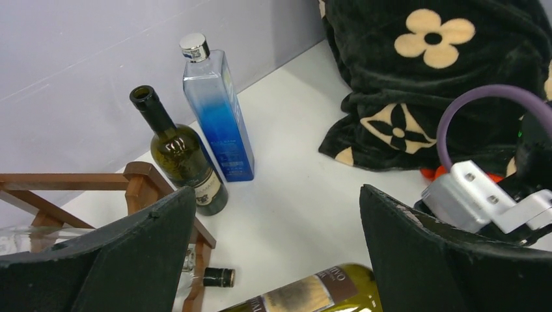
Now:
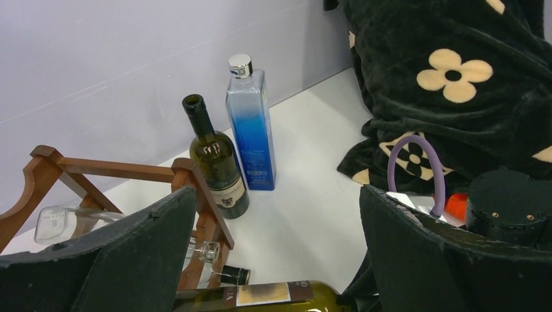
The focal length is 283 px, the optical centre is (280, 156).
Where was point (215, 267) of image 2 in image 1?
[197, 271]
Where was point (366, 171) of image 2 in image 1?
[348, 149]
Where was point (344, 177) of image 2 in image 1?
[327, 158]
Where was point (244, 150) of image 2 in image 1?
[214, 142]
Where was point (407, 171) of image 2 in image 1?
[392, 146]
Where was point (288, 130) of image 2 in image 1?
[263, 114]
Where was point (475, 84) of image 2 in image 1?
[457, 46]
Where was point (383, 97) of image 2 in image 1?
[360, 69]
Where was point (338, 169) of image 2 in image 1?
[320, 150]
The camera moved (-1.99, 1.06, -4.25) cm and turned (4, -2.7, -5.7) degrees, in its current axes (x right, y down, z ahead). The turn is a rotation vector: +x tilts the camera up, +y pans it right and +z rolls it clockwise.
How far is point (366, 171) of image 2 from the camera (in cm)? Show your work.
Same point in image 1: (348, 149)
Lens distortion: small
Without the rotation = (348, 149) rotated by (-4, 2.7, 5.7) degrees = (362, 176)
Shift in y = 176 - 171 = 5 px, too small to triangulate
Depth by eye ~ 63.4 cm
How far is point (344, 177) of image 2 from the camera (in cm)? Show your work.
Same point in image 1: (327, 158)
Lens distortion: small
Without the rotation = (327, 158) rotated by (-4, 2.7, 5.7) degrees = (340, 183)
Shift in y = 183 - 177 = 6 px, too small to triangulate
Depth by eye ~ 63.9 cm
